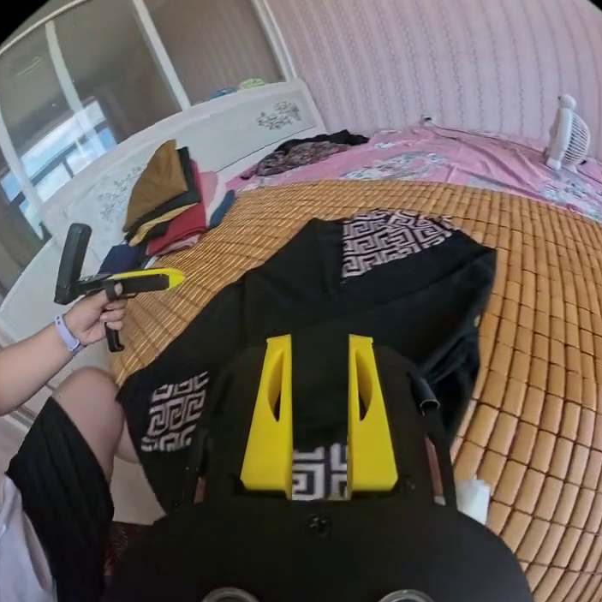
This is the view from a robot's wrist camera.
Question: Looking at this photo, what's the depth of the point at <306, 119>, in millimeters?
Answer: Somewhere near 1528 mm.

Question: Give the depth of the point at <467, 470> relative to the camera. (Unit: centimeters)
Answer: About 14.0 cm.

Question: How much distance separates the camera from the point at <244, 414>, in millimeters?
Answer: Roughly 73 mm from the viewpoint.

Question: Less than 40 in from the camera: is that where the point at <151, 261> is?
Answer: Yes.

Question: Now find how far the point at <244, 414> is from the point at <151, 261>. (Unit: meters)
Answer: About 0.926 m, straight-line.

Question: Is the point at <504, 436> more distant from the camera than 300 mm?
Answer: No.

